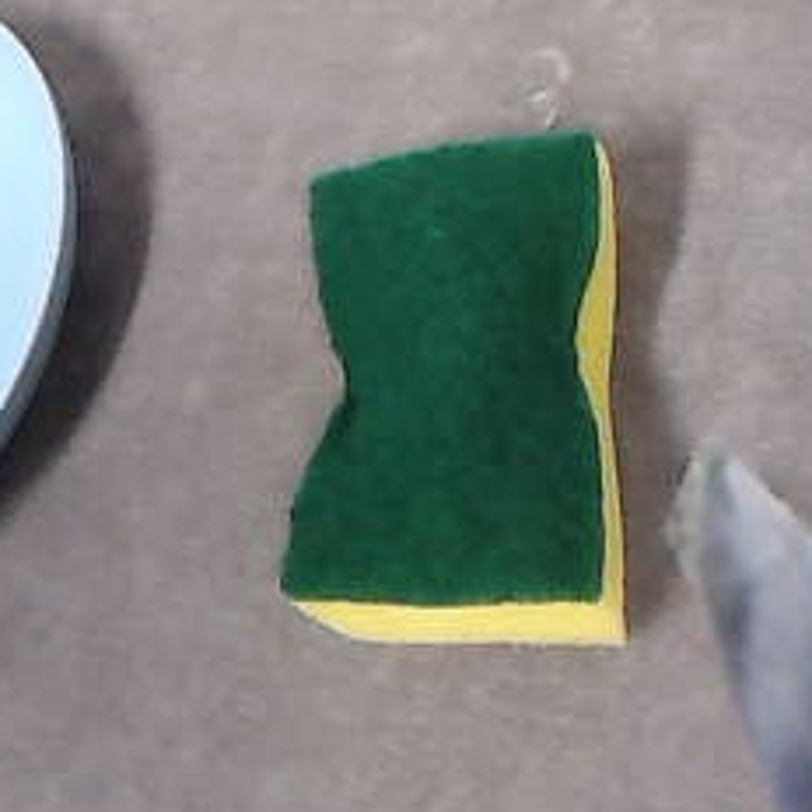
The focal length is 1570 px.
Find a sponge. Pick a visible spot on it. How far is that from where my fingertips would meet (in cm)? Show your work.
Where the fingertips would meet: pixel (208, 485), depth ≈ 13.4 cm
Sponge: pixel (456, 491), depth ≈ 30.9 cm
Forward = object depth − fingertip depth = 30.9 − 13.4 = 17.5 cm
Right of the fingertips ≈ 4.8 cm
Down from the fingertips ≈ 3.5 cm
Distance = √(forward² + right² + down²) = √(17.5² + 4.8² + 3.5²) = 18.5 cm
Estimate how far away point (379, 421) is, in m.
0.329
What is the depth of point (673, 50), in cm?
36.8
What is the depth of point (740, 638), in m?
0.122
